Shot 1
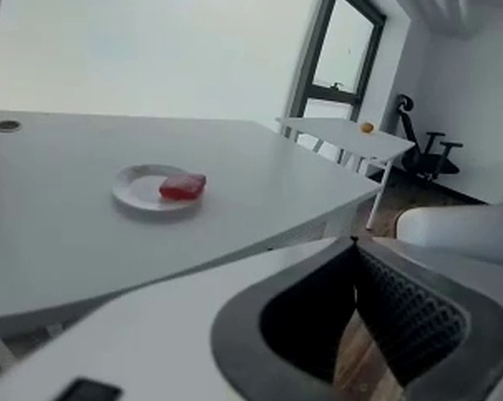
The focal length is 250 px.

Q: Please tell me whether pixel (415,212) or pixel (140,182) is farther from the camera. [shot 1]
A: pixel (140,182)
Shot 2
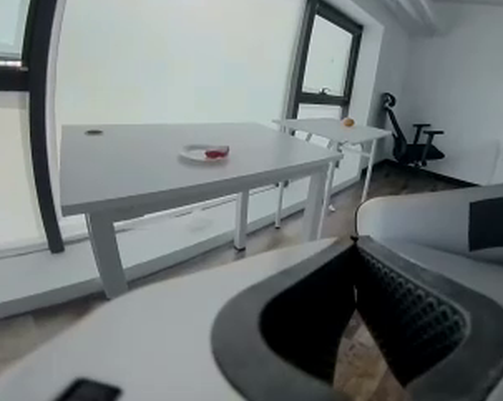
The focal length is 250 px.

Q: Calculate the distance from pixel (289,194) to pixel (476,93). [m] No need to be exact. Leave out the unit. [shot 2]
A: 2.2
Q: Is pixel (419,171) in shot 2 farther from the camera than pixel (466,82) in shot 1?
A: Yes
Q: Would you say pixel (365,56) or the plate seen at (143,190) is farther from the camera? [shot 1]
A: pixel (365,56)
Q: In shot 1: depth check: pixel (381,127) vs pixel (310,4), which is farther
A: pixel (381,127)
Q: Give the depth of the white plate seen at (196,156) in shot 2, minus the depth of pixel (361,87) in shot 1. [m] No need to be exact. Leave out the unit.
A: -0.9
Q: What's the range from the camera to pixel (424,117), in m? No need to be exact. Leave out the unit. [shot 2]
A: 2.3
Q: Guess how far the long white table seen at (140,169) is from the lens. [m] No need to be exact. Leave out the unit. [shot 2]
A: 0.6
